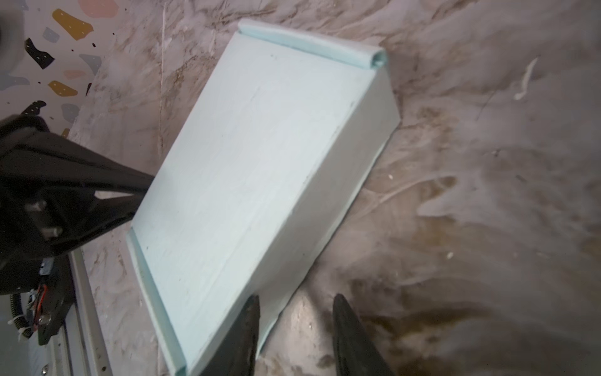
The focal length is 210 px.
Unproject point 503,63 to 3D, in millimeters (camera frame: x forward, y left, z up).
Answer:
(94, -93, 51)

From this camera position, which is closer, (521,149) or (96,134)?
(521,149)

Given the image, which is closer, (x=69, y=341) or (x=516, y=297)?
(x=516, y=297)

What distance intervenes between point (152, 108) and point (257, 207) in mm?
253

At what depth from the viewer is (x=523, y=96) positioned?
0.09m

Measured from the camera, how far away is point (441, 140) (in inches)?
3.92

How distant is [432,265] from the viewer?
0.09 metres

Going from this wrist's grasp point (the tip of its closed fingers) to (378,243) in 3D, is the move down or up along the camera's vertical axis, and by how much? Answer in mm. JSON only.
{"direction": "up", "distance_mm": 24}

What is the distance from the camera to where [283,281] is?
10.4 centimetres

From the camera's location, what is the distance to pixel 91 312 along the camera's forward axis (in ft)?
0.75

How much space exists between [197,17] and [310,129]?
0.27m

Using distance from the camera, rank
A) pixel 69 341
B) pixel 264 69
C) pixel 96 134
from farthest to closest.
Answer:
pixel 96 134, pixel 69 341, pixel 264 69

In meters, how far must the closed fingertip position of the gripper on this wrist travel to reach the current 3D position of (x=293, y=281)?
0.02

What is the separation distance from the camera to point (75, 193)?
14.1 centimetres

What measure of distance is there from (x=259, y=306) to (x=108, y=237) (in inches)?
9.87

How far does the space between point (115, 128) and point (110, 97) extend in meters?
0.09

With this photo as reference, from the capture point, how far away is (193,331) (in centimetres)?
9.5

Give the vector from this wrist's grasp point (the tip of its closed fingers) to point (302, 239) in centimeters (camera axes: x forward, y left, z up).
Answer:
(0.3, -0.4, 2.7)

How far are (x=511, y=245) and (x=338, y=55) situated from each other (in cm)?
9.7

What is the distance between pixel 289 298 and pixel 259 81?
0.11m

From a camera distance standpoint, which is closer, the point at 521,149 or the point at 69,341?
the point at 521,149

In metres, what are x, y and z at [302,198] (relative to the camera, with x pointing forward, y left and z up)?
(0.084, -0.003, -0.005)

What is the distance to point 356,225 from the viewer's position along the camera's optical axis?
0.11 metres

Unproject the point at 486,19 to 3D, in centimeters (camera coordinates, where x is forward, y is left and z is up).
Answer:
(10.1, -9.2, 7.5)

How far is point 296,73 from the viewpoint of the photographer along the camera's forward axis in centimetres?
9.9

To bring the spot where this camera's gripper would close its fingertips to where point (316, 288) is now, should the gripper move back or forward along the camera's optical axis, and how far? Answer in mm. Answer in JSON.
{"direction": "forward", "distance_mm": 19}

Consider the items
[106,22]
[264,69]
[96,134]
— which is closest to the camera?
[264,69]
